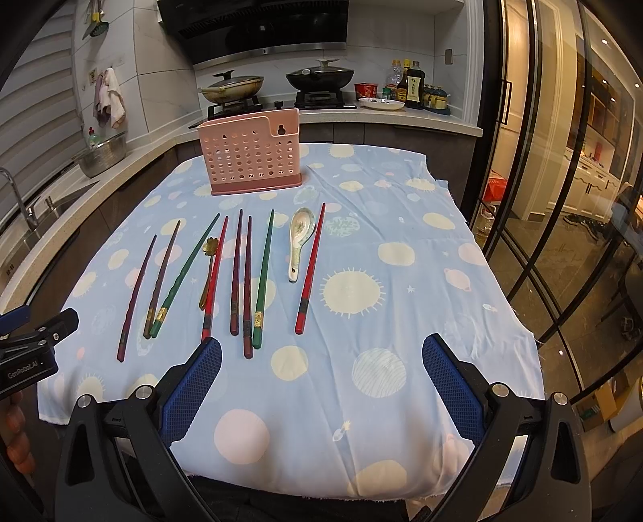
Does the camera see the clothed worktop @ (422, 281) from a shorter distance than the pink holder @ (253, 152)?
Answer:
yes
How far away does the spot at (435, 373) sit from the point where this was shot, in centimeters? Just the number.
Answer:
9.7
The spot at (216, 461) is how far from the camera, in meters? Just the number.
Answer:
0.141
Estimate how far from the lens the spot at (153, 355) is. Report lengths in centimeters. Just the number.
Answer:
20.8
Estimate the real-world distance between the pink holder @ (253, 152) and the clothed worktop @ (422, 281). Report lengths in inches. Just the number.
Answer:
13.8
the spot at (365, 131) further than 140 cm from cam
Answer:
no
